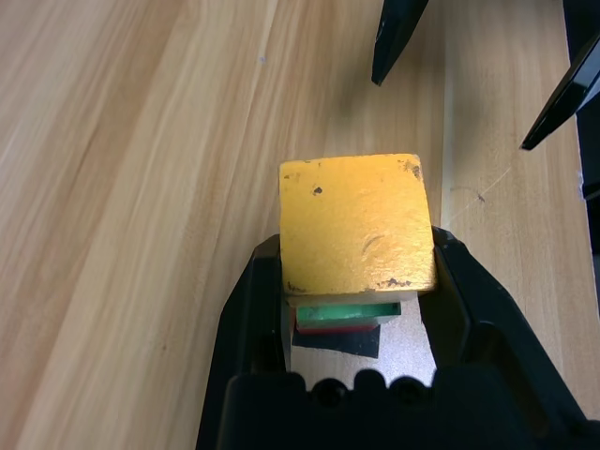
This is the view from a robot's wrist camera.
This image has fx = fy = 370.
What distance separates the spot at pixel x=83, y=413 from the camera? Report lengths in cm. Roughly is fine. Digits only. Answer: 20
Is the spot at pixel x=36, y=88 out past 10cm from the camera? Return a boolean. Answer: true
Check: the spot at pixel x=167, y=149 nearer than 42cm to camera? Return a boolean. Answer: true
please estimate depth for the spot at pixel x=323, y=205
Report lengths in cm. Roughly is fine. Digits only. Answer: 12
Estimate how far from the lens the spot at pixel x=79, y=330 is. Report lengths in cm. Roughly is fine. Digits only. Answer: 21
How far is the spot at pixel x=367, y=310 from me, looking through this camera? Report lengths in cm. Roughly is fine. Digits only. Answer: 12
